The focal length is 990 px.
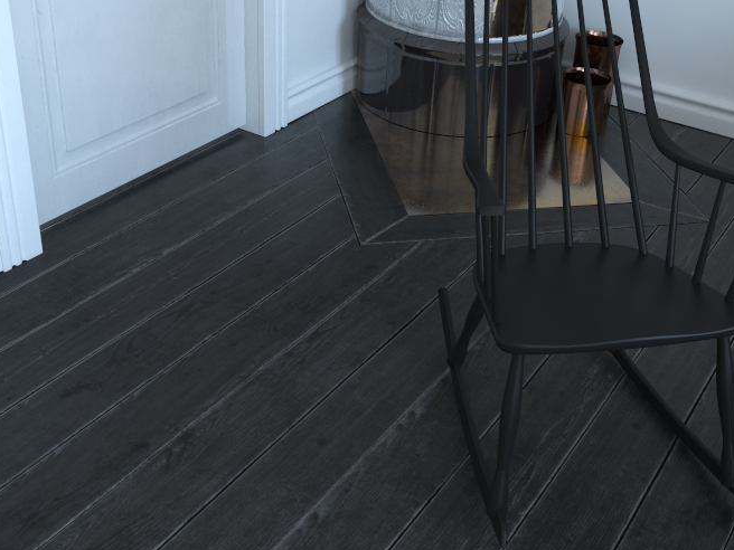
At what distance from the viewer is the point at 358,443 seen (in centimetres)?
209

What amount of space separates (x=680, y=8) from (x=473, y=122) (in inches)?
69.7

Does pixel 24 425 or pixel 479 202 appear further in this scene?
pixel 24 425

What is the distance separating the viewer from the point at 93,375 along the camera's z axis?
2.24 metres

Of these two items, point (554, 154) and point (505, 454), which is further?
point (554, 154)

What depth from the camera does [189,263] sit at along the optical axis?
2.63m

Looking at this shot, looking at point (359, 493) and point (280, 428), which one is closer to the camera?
point (359, 493)

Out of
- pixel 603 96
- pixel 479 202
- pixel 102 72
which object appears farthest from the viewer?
pixel 603 96

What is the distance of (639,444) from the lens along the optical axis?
2117 mm

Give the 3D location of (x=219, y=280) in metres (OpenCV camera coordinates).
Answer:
(-0.38, 0.01, 2.58)

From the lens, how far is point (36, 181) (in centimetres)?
265

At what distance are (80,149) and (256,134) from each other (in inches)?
28.4

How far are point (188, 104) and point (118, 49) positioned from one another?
0.37 m

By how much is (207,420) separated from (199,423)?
0.02 meters

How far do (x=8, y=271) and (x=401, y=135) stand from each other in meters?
1.38

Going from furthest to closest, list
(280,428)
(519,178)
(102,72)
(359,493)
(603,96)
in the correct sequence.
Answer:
1. (603,96)
2. (519,178)
3. (102,72)
4. (280,428)
5. (359,493)

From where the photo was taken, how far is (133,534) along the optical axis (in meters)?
1.86

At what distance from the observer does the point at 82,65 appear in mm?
2634

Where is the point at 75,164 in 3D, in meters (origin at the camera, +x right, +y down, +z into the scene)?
(-0.81, -0.31, 2.75)

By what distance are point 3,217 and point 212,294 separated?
1.81 ft

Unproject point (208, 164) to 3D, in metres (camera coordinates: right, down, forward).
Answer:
(-0.50, -0.35, 3.11)

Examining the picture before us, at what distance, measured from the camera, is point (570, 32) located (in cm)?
366

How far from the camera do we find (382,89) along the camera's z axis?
3418mm
